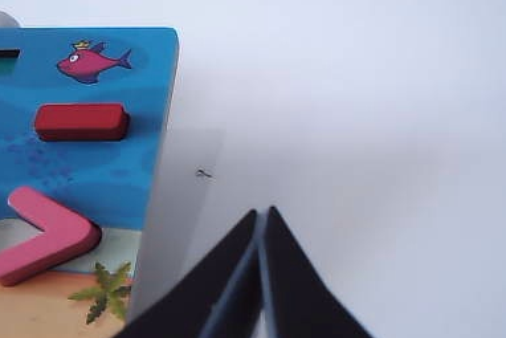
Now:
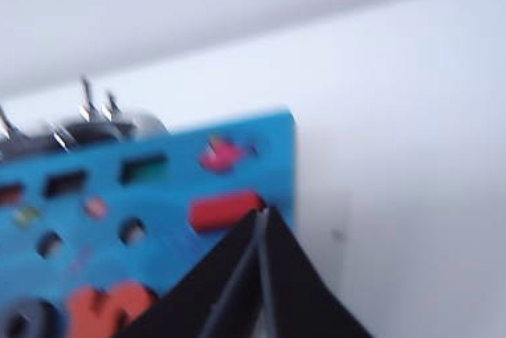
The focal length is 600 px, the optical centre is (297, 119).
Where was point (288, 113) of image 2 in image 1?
[172, 29]
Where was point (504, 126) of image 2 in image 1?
[384, 93]
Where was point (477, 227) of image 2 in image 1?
[345, 183]
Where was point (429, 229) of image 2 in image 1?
[297, 180]
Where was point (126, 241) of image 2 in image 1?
out of view
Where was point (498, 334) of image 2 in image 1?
[350, 287]
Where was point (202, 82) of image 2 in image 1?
[73, 0]
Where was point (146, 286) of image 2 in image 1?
out of view
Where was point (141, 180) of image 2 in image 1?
out of view
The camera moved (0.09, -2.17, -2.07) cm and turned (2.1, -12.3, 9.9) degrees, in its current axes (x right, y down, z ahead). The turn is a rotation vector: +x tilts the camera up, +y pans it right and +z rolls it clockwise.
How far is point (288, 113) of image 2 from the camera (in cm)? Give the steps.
In image 1: (172, 29)
Lens distortion: small
With the camera's turn undone = (172, 29) rotated by (-2.1, 12.3, -9.9) degrees = (291, 64)
Parallax in y = 64 - 113 = -49 px
Pixels from centre = 64 - 119 = -55 px
Depth = (focal length * move down - pixels from centre * move ahead) / parallax = (600 * (-2.17) - (-55) * (-2.07)) / (-49) = (-1302 - 113.85) / (-49) = -1415.85 / (-49) = 28.9 cm
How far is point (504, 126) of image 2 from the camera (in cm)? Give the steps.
In image 1: (384, 93)
Lens distortion: small
With the camera's turn undone = (384, 93) rotated by (-2.1, 12.3, -9.9) degrees = (517, 87)
Parallax in y = 87 - 126 = -39 px
Pixels from centre = 87 - 119 = -32 px
Depth = (focal length * move down - pixels from centre * move ahead) / parallax = (600 * (-2.17) - (-32) * (-2.07)) / (-39) = (-1302 - 66.24) / (-39) = -1368.24 / (-39) = 35.1 cm
